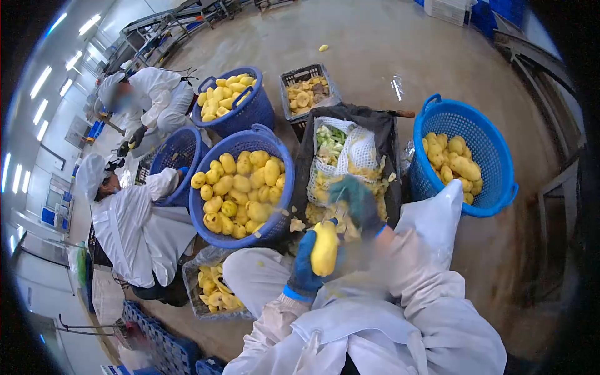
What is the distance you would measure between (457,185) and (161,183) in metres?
1.060

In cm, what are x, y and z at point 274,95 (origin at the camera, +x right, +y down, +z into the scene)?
(-17.6, -67.1, 121.9)

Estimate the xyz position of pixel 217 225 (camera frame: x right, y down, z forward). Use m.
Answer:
(-0.303, 0.124, 0.657)

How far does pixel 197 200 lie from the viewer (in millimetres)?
705

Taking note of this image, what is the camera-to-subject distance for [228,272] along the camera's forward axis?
451mm

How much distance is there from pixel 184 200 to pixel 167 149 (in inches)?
16.00

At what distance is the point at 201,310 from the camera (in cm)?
68.4

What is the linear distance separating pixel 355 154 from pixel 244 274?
540 millimetres

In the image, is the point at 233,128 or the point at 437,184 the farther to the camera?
the point at 233,128

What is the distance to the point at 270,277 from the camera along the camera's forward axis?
456 millimetres

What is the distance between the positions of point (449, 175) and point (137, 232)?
129.9 centimetres

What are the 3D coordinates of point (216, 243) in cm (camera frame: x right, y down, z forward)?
(-28.2, 17.5, 59.0)

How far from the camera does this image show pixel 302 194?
720mm

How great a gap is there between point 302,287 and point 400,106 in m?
1.147

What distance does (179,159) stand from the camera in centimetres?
103.7

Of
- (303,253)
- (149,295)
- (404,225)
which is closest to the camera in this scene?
(303,253)

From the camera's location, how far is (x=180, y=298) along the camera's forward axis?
2.754 ft

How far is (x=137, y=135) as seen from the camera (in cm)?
84.8

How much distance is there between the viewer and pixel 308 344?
218 millimetres

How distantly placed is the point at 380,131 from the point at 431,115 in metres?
0.240

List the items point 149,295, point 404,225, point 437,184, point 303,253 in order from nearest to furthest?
1. point 303,253
2. point 404,225
3. point 437,184
4. point 149,295

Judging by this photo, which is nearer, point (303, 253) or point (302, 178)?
point (303, 253)
